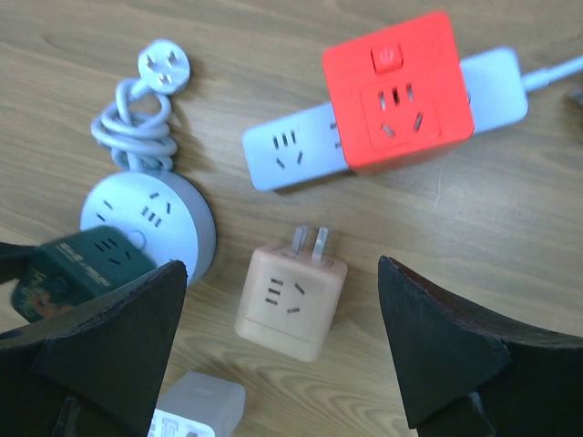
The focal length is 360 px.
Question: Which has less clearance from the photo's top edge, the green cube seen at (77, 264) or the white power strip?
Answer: the white power strip

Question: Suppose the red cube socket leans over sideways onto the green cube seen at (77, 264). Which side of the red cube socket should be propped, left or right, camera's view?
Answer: left

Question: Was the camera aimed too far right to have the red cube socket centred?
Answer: no

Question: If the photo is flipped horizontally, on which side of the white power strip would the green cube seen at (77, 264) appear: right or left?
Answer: right

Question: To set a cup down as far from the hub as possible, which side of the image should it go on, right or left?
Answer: right

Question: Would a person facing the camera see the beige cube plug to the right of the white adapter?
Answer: no

